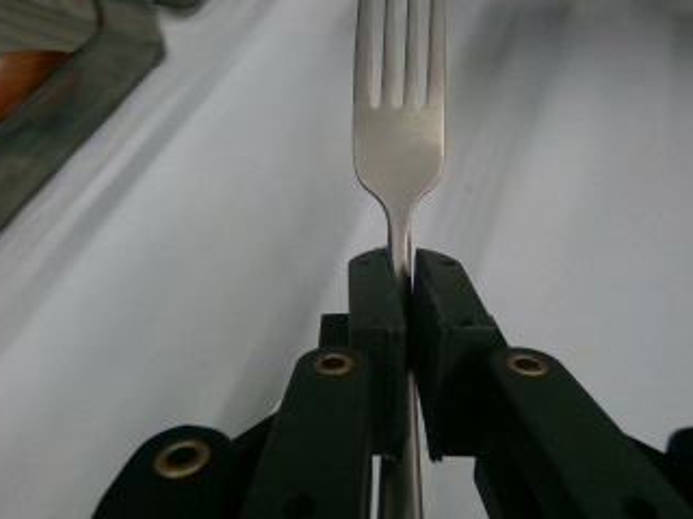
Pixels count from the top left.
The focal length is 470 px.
Input: Estimate the distance from the camera to the spot at (302, 83). Roughly is fine.
Output: 22 cm, roughly.
Input: How far into the scene is the spot at (14, 271), counting from the camera? Roughly is fine.
Output: About 16 cm.
Input: Camera-to-spot at (187, 221) range? Roughly is fine.
Output: Its depth is about 18 cm.
Input: Please determine how far apart the spot at (40, 104) and the spot at (14, 271) are. Roughly is fine.
Output: Straight line: 6 cm.
Input: At what distance from the camera does the spot at (40, 104) appear? Roughly is fine.
Output: 17 cm, roughly.
Input: Tell which is farther away: the spot at (401, 197) or the spot at (585, 208).
Output: The spot at (585, 208) is the farther one.
Input: camera to the spot at (321, 180) distance pls
Roughly is fine.
Output: Depth: 19 cm.
